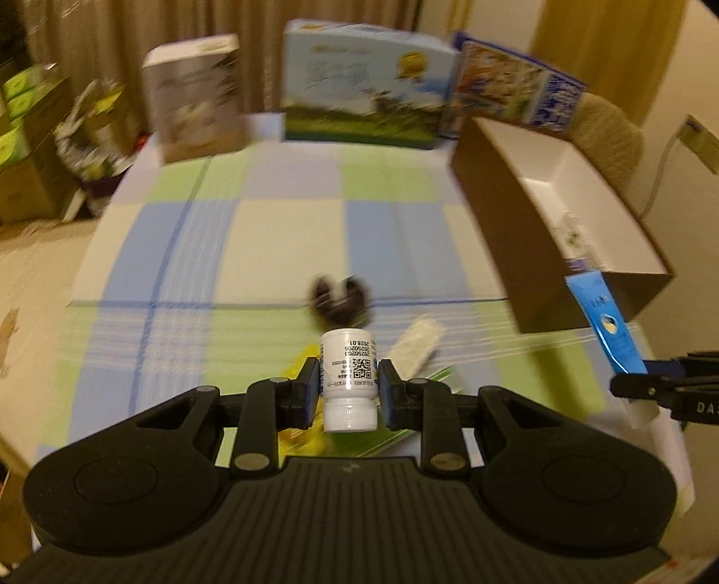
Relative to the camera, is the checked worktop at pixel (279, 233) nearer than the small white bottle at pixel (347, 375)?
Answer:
No.
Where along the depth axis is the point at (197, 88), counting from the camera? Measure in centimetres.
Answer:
38.4 centimetres.
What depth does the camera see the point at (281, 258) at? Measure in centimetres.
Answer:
38.0 centimetres.
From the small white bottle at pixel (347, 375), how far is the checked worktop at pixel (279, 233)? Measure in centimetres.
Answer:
30.1 centimetres.
